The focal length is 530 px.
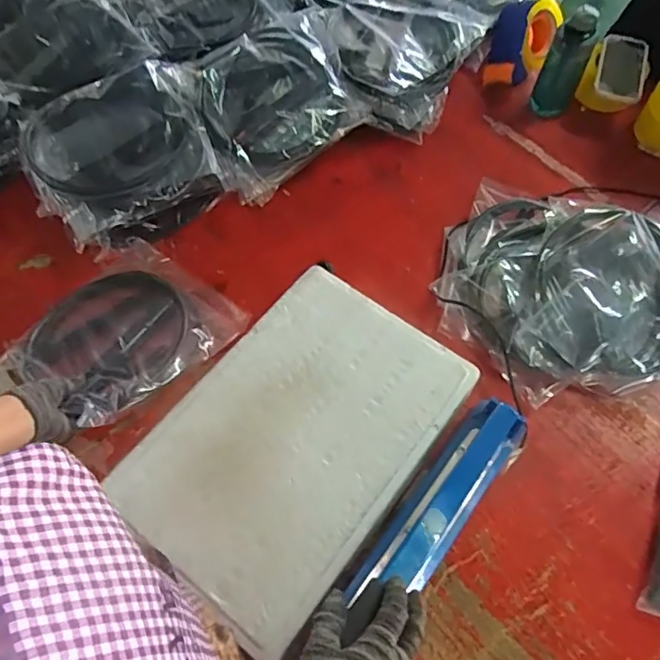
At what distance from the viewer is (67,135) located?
2.707ft

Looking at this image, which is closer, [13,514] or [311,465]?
[13,514]

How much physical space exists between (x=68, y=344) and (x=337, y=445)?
1.362 feet

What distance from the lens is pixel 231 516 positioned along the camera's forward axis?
59.7cm

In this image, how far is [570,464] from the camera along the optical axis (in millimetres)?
694

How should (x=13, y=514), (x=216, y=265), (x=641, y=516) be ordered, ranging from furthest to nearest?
(x=216, y=265)
(x=641, y=516)
(x=13, y=514)

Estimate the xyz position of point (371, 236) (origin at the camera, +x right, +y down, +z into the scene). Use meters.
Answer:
(0.067, -0.150, 0.854)

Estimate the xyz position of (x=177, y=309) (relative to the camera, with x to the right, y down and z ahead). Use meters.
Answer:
(-0.221, -0.030, 0.773)

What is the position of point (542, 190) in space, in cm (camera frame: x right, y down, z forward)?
(36.9, -24.2, 91.7)

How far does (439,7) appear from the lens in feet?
3.293

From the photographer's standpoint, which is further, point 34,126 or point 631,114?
point 631,114

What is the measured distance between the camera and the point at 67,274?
0.829m

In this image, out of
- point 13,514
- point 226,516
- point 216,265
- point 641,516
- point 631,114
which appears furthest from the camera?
point 631,114

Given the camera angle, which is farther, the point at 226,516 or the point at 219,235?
the point at 219,235

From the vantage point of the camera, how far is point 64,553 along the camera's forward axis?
0.275 meters

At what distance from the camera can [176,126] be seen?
0.830 meters

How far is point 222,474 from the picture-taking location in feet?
2.024

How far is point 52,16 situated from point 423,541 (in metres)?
1.000

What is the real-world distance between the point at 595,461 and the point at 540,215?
0.383 m

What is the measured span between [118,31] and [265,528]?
85.1 centimetres

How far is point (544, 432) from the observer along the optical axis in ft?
2.325

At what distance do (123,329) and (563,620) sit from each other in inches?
26.35

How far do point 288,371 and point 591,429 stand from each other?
1.377ft
